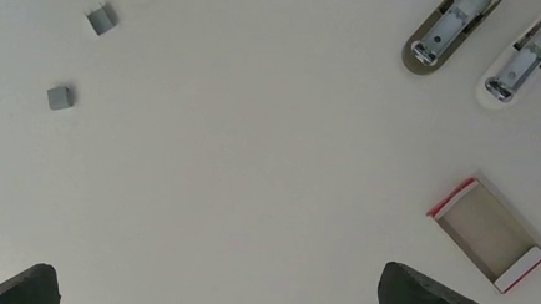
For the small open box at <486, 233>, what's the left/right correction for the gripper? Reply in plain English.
Roughly 6.7in right.
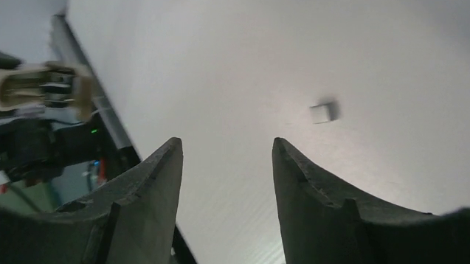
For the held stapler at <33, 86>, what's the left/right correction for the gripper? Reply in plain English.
Roughly 4.3in left.
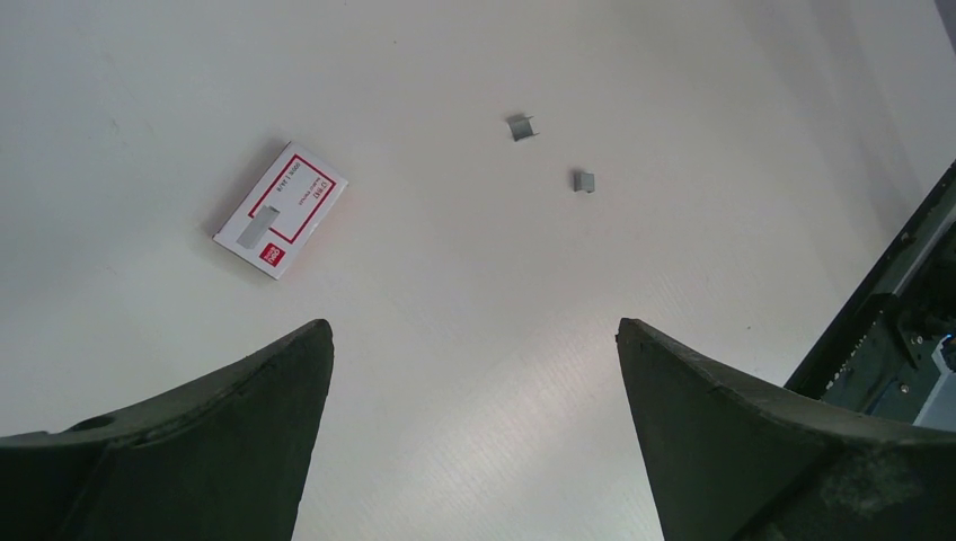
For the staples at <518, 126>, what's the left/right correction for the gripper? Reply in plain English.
Roughly 1.1in right.
